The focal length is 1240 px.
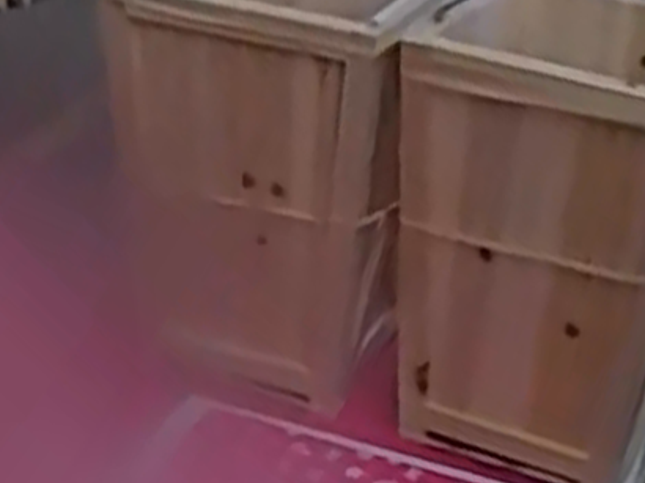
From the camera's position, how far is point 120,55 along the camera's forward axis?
1083 mm

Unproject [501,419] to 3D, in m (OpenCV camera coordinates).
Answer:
(0.156, 0.155, 1.068)

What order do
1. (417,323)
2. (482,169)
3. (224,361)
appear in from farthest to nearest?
(224,361) > (417,323) > (482,169)

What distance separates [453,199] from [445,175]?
2.1 cm

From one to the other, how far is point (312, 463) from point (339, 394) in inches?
2.69

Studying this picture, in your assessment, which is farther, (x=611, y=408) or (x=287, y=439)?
(x=287, y=439)

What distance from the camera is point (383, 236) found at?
41.73 inches

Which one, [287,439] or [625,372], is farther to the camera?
[287,439]

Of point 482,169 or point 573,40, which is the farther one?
point 573,40

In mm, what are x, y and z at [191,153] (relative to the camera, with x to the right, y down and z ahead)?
(-116, -77, 1116)

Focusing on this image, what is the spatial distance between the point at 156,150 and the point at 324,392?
0.268 m

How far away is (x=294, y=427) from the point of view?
1158 millimetres

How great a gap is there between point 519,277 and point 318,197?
0.630 feet

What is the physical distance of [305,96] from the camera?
3.367ft

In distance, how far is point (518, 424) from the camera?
1.066 metres

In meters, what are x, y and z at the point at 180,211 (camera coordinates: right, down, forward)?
(-0.131, -0.027, 1.161)

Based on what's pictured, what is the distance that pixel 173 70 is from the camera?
1067mm

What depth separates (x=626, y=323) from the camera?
98.0cm

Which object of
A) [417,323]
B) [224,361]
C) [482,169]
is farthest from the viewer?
[224,361]

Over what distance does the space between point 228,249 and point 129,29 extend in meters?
0.219

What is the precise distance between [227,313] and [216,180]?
14.4 centimetres

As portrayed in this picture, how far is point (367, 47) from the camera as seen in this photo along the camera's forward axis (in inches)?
38.17

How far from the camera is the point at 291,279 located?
3.693 feet
